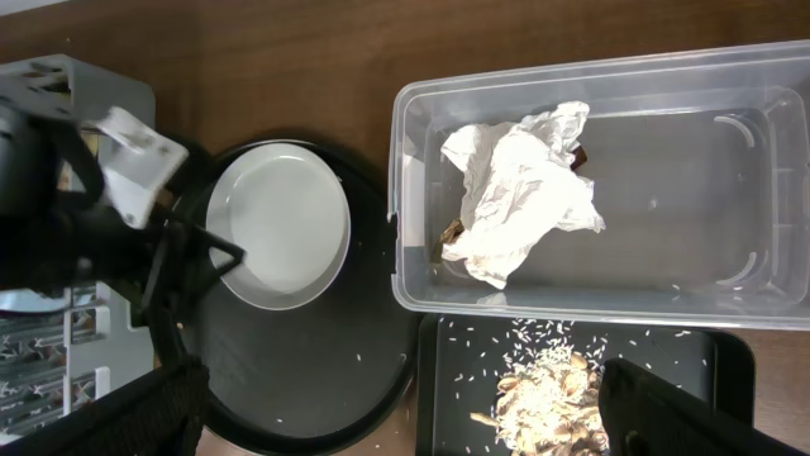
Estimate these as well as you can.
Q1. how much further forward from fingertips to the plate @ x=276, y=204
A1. 0.377 metres.

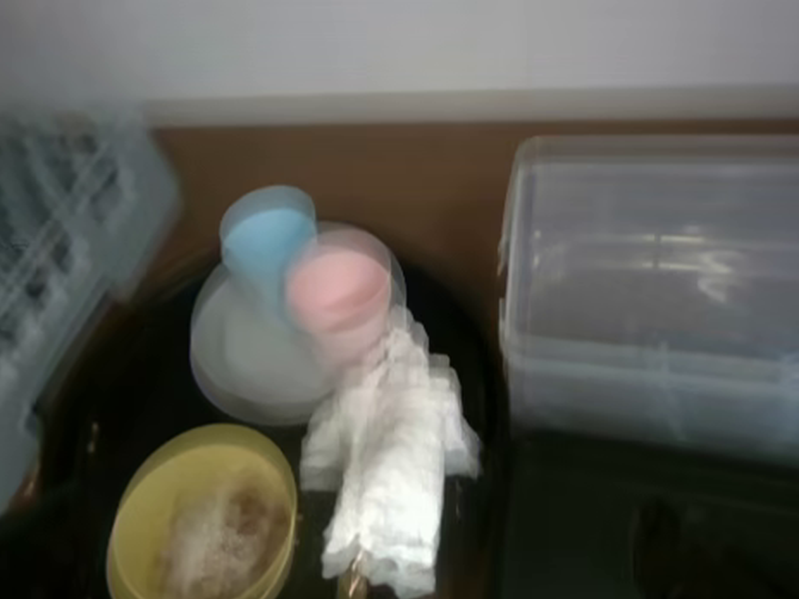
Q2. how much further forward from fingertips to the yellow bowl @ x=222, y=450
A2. 0.239 metres.

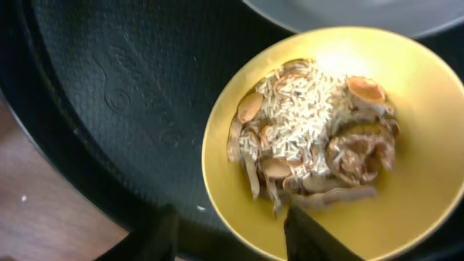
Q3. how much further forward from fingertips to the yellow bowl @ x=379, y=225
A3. 0.020 metres.

